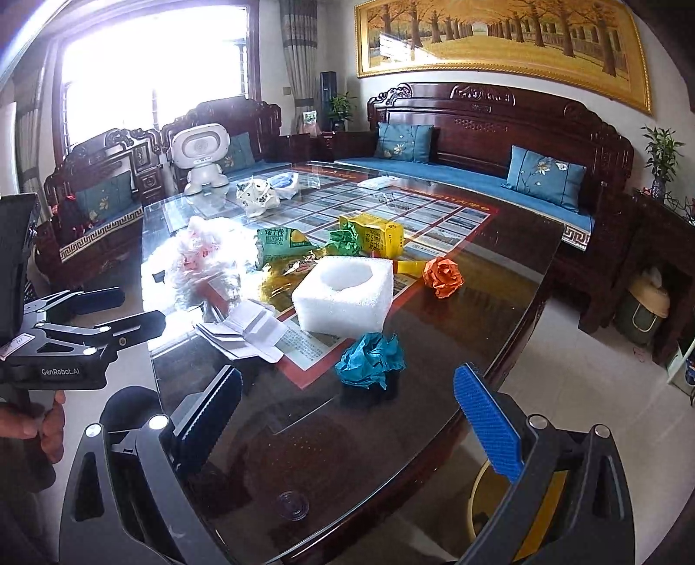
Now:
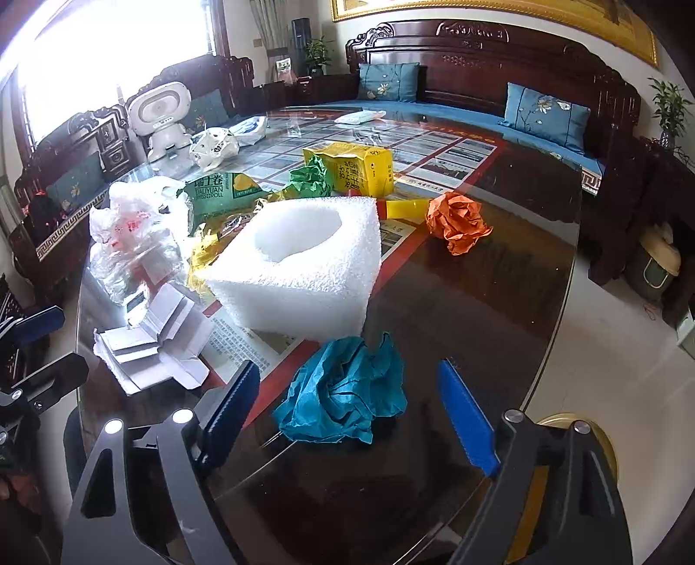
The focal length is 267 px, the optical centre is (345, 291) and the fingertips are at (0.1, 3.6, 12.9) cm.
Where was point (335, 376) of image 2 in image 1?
[369, 347]
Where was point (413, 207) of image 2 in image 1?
[415, 266]
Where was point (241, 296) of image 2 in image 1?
[314, 308]
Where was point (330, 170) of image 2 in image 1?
[360, 235]
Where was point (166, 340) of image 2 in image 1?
[250, 333]
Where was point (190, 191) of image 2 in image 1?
[261, 237]
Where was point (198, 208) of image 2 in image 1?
[265, 250]
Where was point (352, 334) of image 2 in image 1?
[378, 331]
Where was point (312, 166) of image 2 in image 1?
[346, 230]
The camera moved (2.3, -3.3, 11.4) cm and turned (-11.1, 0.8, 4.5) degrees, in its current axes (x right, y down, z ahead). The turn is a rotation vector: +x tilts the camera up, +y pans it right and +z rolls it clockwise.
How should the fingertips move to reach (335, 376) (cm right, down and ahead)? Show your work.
Same point in image 1: (369, 347)
Lens distortion: small
Without the rotation = (369, 347) rotated by (11.1, -0.8, -4.5) degrees = (367, 293)
Parallax in y = 293 - 376 = -83 px
Pixels from centre = 293 - 291 = 2 px
Depth = (focal length * move down - pixels from centre * move ahead) / parallax = (267 * (-3.3) - 2 * 11.4) / (-83) = (-881.1 - 22.8) / (-83) = -903.9 / (-83) = 10.9 cm
Right of the camera = (x - centre x) * depth / focal length = (335 - 345) * 10.9 / 267 = -0.4 cm
Down from the camera = (y - centre y) * depth / focal length = (376 - 291) * 10.9 / 267 = 3.5 cm
From the fingertips = (right, down, depth) - fingertips = (-0.4, 3.5, 10.9) - (0.1, 3.6, 12.9) = (-0.5, -0.1, -2.0) cm
If I closed now, would that point be between the fingertips? yes
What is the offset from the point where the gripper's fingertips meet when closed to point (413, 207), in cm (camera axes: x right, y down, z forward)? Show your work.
Same point in image 1: (415, 266)
Lens distortion: small
Without the rotation = (415, 266) rotated by (11.1, -0.8, -4.5) degrees = (409, 207)
Parallax in x = 409 - 413 = -4 px, too small to triangulate
Estimated depth ≈ 23.1 cm
Right of the camera ≈ 6.2 cm
Down from the camera ≈ -7.8 cm
From the fingertips = (right, down, depth) - fingertips = (6.2, -7.8, 23.1) - (0.1, 3.6, 12.9) = (6.1, -11.4, 10.2) cm
If I closed now, would that point be between the fingertips? no
